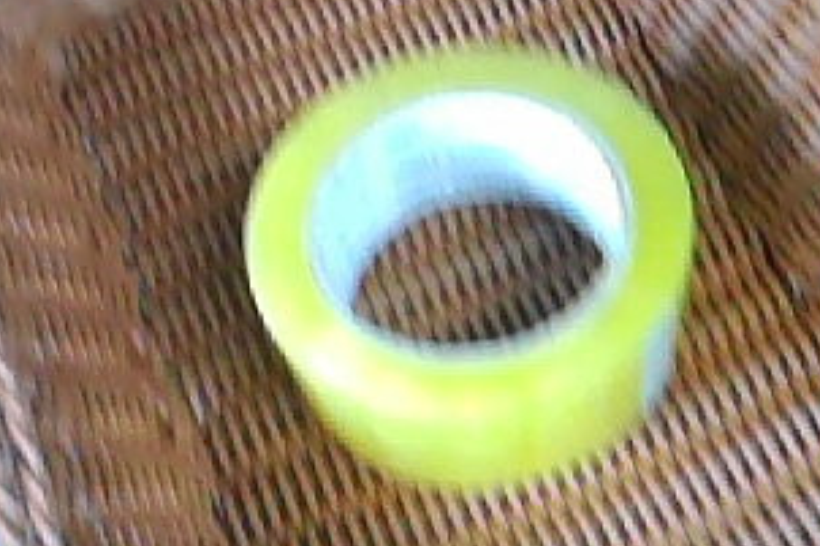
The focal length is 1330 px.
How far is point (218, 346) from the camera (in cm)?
36.6
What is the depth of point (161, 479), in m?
0.34
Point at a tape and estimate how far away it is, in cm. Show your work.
Location: (438, 131)
Edge pixels: (264, 319), (691, 213)
Size in the image = sqrt((691 - 264)^2 + (319 - 213)^2) = 440 px
Real size: about 10.4 cm
Distance = focal length * real size / size in the image = 1330 * 10.4 / 440 = 31.4 cm
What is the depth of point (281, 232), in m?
0.33
